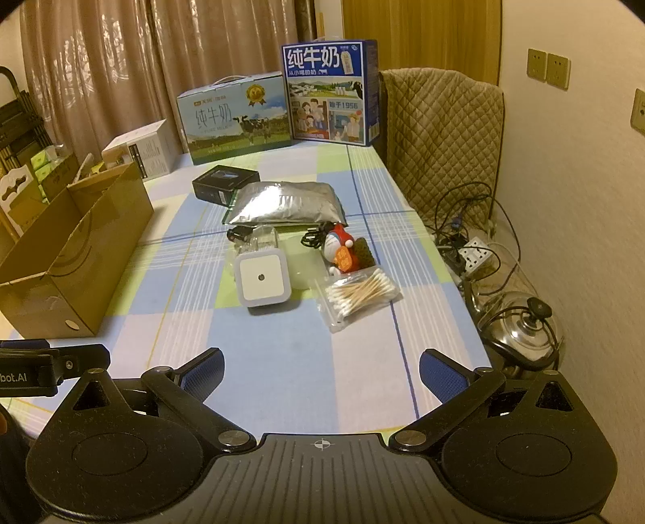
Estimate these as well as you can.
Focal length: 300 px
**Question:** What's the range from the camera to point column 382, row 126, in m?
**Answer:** 0.767m

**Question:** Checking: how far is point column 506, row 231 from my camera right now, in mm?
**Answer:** 889mm

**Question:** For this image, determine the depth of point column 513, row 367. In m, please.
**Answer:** 0.457m

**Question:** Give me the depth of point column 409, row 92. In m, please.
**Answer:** 0.701m

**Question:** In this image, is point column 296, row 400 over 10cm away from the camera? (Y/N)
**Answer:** Y

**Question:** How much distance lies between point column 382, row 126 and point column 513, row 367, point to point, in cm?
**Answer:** 69.4cm

